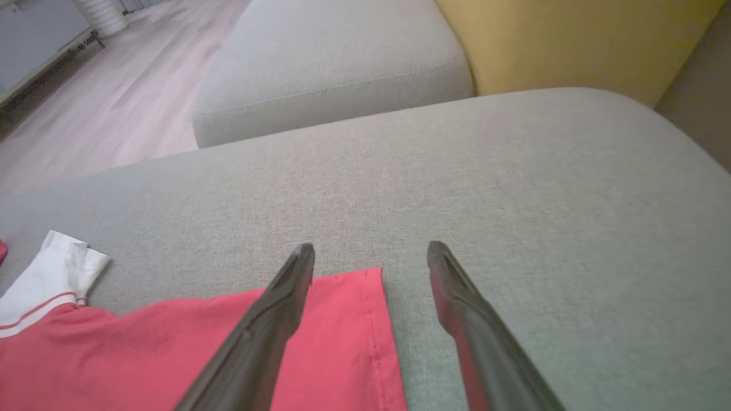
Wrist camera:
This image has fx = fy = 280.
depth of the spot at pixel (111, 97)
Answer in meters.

1.536 m

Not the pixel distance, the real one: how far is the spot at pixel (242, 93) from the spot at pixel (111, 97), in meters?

1.655 m

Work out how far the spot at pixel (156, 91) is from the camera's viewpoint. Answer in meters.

1.465 m

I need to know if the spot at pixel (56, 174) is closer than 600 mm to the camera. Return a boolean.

false

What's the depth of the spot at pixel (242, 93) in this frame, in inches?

20.6 in

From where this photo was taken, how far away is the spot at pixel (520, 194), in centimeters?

24.7 cm

